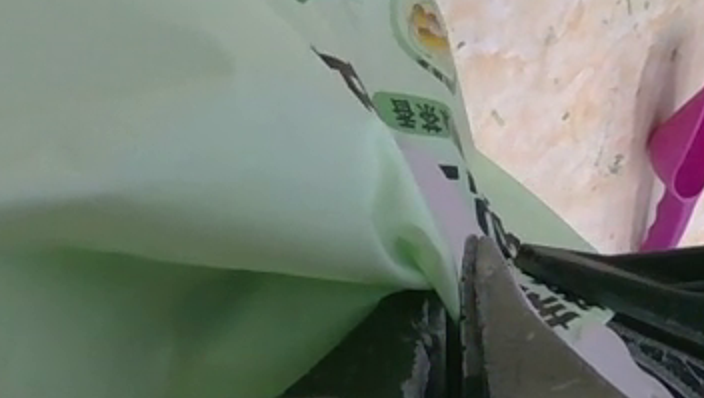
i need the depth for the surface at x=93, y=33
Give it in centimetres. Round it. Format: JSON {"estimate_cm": 12}
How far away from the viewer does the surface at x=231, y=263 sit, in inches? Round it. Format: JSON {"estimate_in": 4}
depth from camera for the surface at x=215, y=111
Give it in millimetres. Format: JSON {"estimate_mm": 109}
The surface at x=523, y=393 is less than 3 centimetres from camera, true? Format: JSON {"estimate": false}
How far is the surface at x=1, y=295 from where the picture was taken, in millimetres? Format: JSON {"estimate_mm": 111}
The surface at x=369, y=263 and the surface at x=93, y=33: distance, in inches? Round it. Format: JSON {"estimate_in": 2}
